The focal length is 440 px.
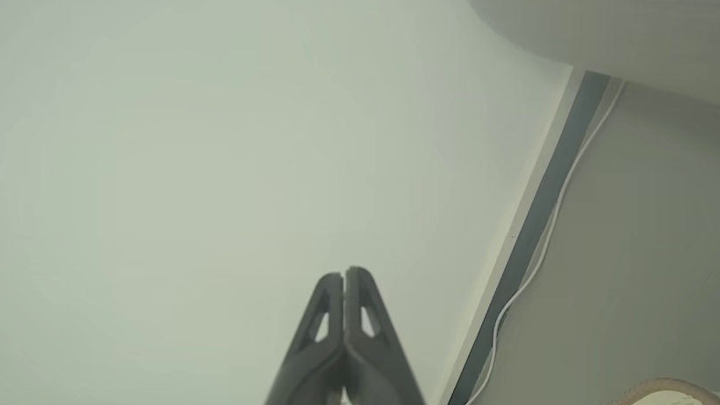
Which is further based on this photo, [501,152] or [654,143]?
[501,152]

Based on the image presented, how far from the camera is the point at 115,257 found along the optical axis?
2.117 ft

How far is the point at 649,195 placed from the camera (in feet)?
1.951

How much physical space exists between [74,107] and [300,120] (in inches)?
11.65

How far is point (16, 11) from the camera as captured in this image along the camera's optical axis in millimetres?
506

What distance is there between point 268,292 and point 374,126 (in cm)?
32.8

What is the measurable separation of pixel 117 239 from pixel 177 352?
23.5cm

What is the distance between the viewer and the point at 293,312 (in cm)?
75.3

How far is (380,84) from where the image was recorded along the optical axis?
0.646 meters

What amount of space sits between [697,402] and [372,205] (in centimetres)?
47.3

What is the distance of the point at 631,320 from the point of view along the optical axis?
586mm

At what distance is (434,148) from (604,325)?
36.3 centimetres

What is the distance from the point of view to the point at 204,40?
571mm

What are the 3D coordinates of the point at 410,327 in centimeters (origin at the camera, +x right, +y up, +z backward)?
(9.3, -24.0, -81.6)

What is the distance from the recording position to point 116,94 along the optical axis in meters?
0.567

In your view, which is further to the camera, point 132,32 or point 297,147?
point 297,147

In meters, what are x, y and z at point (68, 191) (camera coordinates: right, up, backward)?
(-0.413, 0.016, -0.595)

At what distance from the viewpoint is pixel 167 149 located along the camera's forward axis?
606 mm

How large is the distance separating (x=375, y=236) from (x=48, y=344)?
57.4cm

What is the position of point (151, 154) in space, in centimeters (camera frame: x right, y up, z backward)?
(-29.4, 6.7, -60.3)
